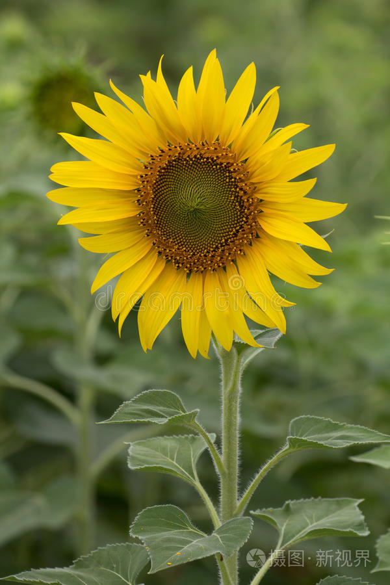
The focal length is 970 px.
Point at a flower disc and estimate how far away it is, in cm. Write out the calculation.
Location: (198, 205)
Edge pixels: (179, 145), (216, 266)
Span in the image = √((216 - 179)² + (266 - 145)²) = 127 px
True span ≈ 6.9 cm
Depth = focal length × true span / span in the image = 970 × 6.9 / 127 = 52.7 cm
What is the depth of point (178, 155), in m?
0.523
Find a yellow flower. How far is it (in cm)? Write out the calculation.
Location: (195, 206)
Edge pixels: (112, 84), (284, 331)
Span in the image = √((284 - 112)² + (331 - 84)²) = 301 px
True span ≈ 15.8 cm
Depth = focal length × true span / span in the image = 970 × 15.8 / 301 = 50.9 cm
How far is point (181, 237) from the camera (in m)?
0.532
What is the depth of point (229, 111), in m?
0.489
